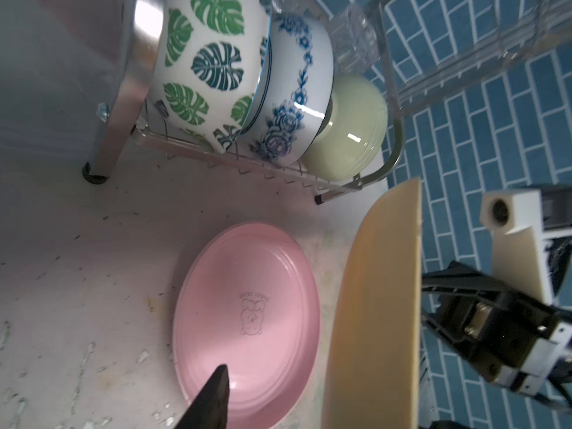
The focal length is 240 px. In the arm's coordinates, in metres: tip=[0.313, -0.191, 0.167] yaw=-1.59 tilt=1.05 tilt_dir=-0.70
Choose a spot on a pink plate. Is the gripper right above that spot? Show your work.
Pink plate: at (246, 320)
Where the gripper would land: (137, 340)
Offset right in the picture ≈ 0.109 m
Offset up in the picture ≈ 0.010 m
Picture right, in the arm's axes = (cos(yaw), sin(yaw)) = (cos(-1.59), sin(-1.59)) = (-0.019, -1.000)
Picture up, in the arm's axes = (-sin(yaw), cos(yaw)) = (1.000, -0.019)
Move = offset right × picture right + offset up × picture up = 0.109 × (-0.019, -1.000) + 0.010 × (1.000, -0.019) = (0.008, -0.109) m
New position = tip + move = (0.313, -0.191) + (0.008, -0.109) = (0.321, -0.300) m
Distance to move = √(0.008² + (-0.109)²) = 0.109 m
Lined up (within 0.02 m)? 0.109 ≥ 0.02, so no
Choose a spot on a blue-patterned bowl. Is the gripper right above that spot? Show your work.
Blue-patterned bowl: at (286, 113)
Where the gripper would land: (137, 340)
Offset right in the picture ≈ 0.037 m
Offset up in the picture ≈ 0.155 m
Picture right, in the arm's axes = (cos(yaw), sin(yaw)) = (cos(-1.59), sin(-1.59)) = (-0.019, -1.000)
Picture up, in the arm's axes = (-sin(yaw), cos(yaw)) = (1.000, -0.019)
Move = offset right × picture right + offset up × picture up = 0.037 × (-0.019, -1.000) + 0.155 × (1.000, -0.019) = (0.154, -0.040) m
New position = tip + move = (0.313, -0.191) + (0.154, -0.040) = (0.467, -0.231) m
Distance to move = √(0.154² + (-0.040)²) = 0.159 m
Lined up (within 0.02 m)? 0.159 ≥ 0.02, so no
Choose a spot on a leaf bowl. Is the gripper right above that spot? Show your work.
Leaf bowl: at (215, 36)
Where the gripper would land: (137, 340)
Offset right in the picture ≈ -0.031 m (measured parallel to the ground, though from here the point appears right of the landing spot)
Offset up in the picture ≈ 0.149 m
Picture right, in the arm's axes = (cos(yaw), sin(yaw)) = (cos(-1.59), sin(-1.59)) = (-0.019, -1.000)
Picture up, in the arm's axes = (-sin(yaw), cos(yaw)) = (1.000, -0.019)
Move = offset right × picture right + offset up × picture up = -0.031 × (-0.019, -1.000) + 0.149 × (1.000, -0.019) = (0.150, 0.028) m
New position = tip + move = (0.313, -0.191) + (0.150, 0.028) = (0.463, -0.163) m
Distance to move = √(0.150² + 0.028²) = 0.153 m
Lined up (within 0.02 m)? 0.153 ≥ 0.02, so no
